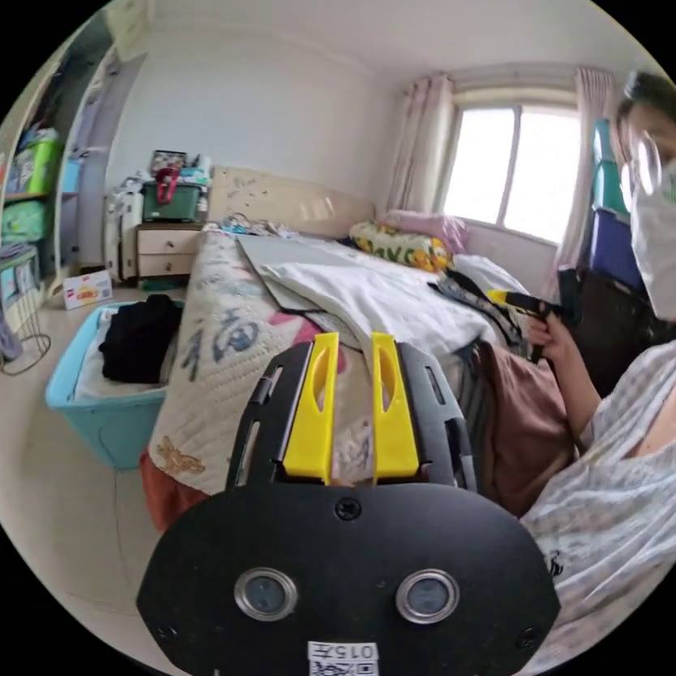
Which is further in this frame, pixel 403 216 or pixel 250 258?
pixel 403 216

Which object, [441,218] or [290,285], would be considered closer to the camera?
[290,285]

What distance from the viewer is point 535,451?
1.183 feet

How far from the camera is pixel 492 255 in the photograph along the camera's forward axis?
2.007 metres

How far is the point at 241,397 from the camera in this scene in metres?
0.235

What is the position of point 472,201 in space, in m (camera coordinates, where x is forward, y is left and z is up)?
(2.289, -1.711, 1.755)

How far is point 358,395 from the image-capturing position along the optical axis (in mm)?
273

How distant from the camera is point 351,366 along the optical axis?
29.3 centimetres

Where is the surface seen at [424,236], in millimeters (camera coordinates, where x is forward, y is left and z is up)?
(1970, -827, 981)

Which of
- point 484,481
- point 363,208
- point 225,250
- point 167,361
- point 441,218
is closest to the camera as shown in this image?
point 484,481

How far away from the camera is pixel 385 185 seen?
3.015 m

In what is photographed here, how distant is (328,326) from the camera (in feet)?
1.080

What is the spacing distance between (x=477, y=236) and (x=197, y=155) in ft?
10.833

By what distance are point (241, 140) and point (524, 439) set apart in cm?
346.5

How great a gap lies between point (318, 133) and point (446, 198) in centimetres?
200.8

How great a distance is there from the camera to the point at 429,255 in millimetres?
1951

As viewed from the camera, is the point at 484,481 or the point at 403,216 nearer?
the point at 484,481

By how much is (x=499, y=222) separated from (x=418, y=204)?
3.529 ft

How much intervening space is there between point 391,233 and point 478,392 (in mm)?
2223

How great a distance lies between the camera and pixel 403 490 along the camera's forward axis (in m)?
0.050

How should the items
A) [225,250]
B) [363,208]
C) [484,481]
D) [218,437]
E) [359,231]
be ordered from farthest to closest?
[363,208], [359,231], [225,250], [484,481], [218,437]

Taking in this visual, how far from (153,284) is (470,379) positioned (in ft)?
8.357

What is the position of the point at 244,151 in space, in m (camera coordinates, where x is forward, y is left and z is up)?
(2.076, 1.183, 2.232)
